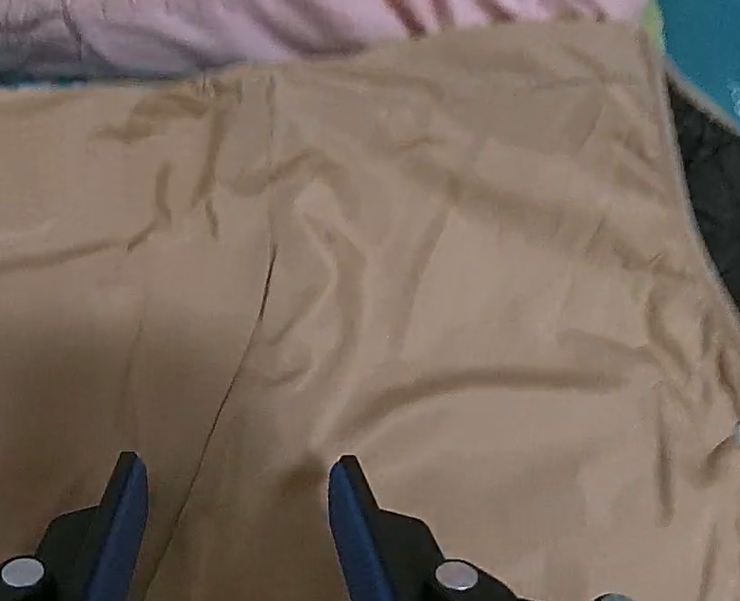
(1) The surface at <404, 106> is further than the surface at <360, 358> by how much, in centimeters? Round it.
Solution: ~4 centimeters
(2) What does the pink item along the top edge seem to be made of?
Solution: It seems to be made of a shiny, puffy synthetic fabric.
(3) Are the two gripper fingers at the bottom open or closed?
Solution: Open
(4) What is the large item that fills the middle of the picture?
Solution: A tan piece of clothing
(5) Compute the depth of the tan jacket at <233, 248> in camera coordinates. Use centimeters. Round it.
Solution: ~17 centimeters
